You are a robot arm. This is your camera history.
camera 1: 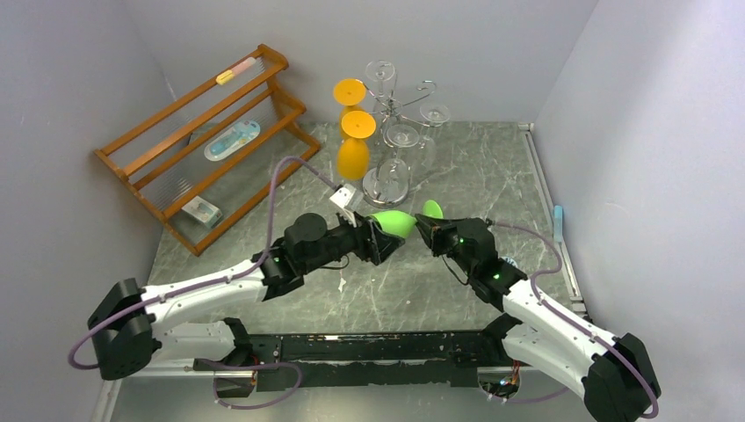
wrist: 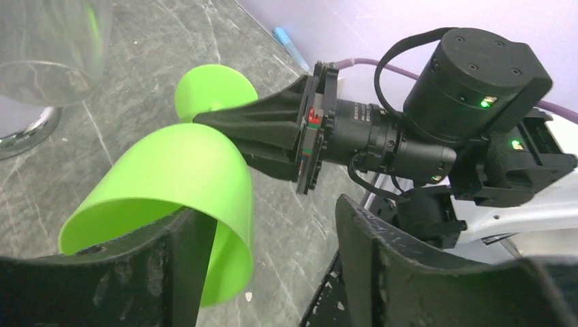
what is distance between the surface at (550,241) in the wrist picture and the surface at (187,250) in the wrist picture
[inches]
36.0
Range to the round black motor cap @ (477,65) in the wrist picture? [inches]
6.8
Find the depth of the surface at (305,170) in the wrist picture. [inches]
9.1
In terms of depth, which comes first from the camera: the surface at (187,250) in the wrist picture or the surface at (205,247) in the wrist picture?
surface at (187,250) in the wrist picture
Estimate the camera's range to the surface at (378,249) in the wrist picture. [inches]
3.3
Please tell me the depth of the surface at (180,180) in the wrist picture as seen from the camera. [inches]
5.3
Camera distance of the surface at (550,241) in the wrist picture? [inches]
27.8
